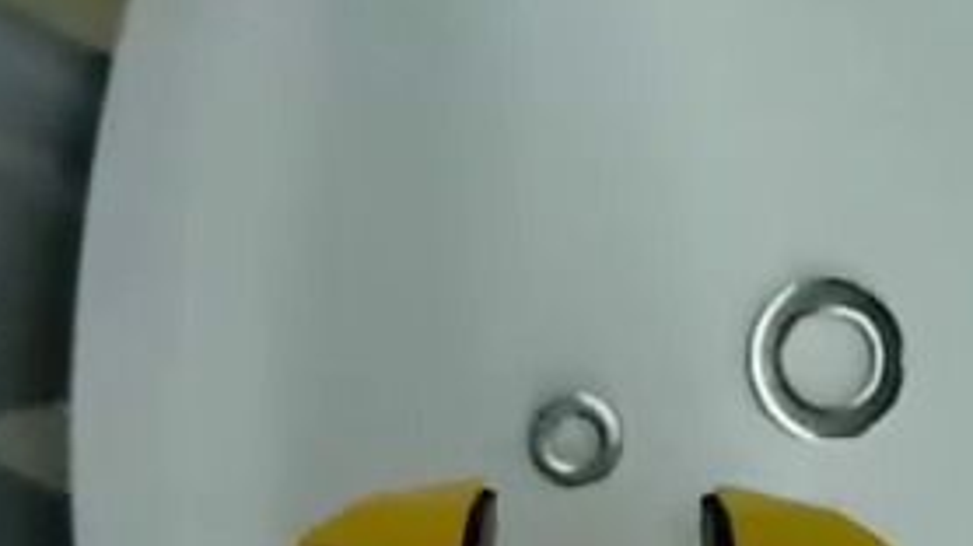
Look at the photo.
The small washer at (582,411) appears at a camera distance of 6in.
